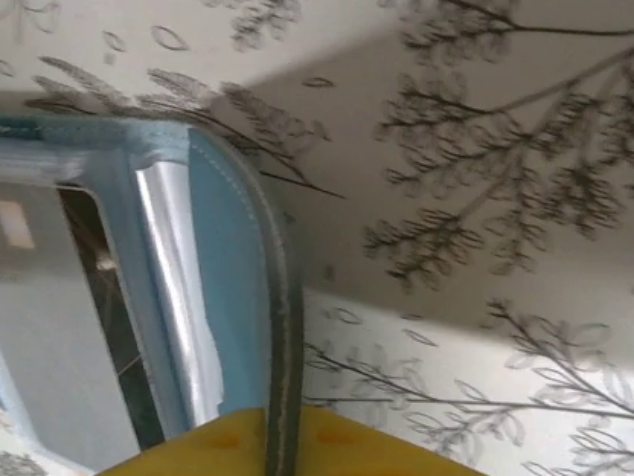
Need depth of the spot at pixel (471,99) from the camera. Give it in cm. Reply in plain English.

The range from the camera to the spot at pixel (471,99) is 8.6 centimetres.

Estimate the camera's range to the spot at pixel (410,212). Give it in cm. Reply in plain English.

The distance between the lens and the spot at pixel (410,212) is 9.9 centimetres.

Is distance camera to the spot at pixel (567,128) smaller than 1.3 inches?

no

